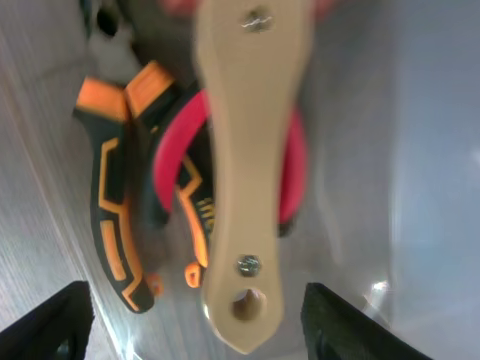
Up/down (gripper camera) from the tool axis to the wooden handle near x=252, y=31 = up
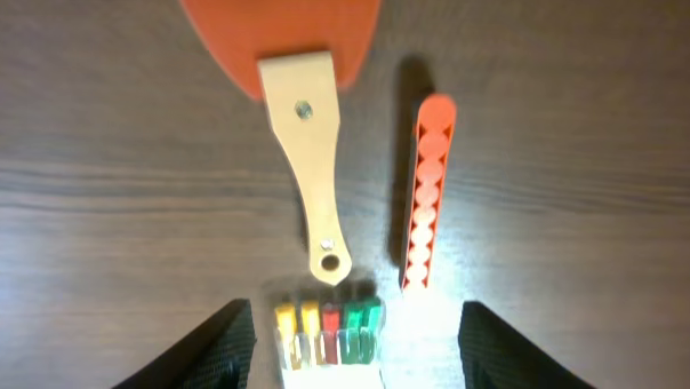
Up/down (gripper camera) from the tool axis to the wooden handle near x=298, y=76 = up
